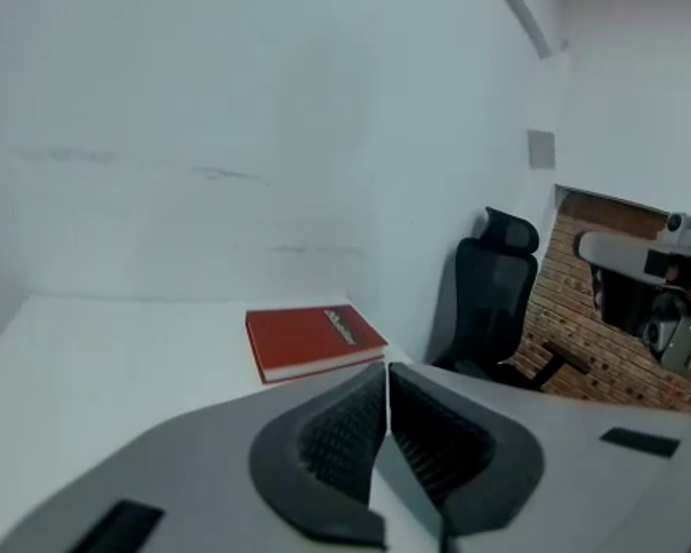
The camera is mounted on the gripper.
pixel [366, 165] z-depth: 59.0 cm
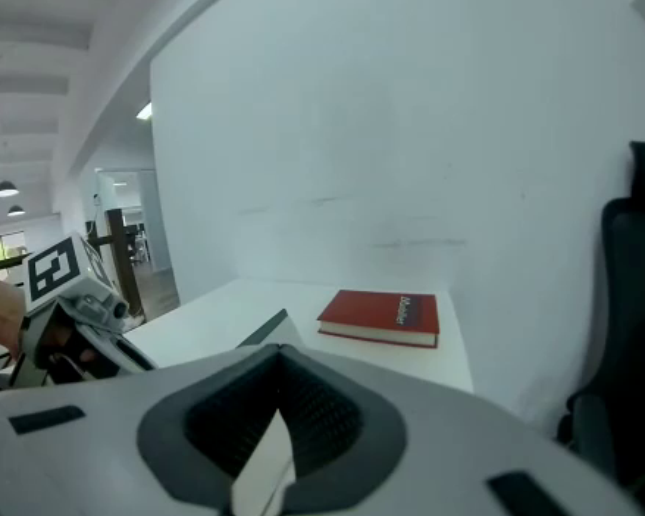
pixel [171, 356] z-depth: 40.5 cm
